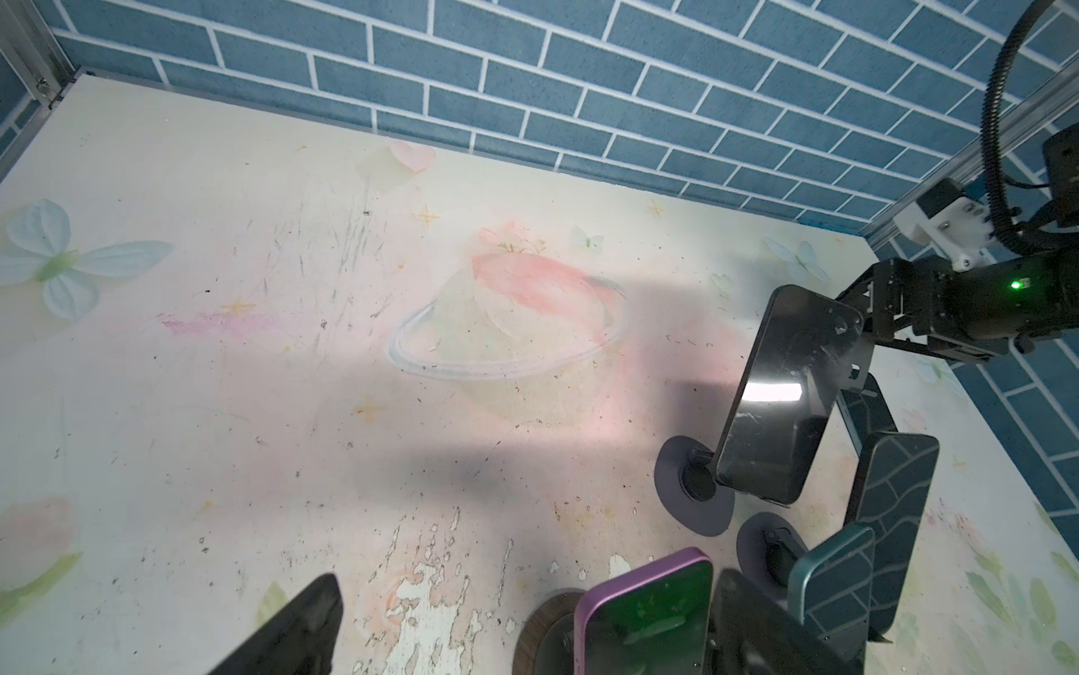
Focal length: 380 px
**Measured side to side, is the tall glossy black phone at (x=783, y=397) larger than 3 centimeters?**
Yep.

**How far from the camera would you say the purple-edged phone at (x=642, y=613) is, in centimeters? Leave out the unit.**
16.4

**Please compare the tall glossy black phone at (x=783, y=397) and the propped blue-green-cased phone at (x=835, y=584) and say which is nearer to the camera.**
propped blue-green-cased phone

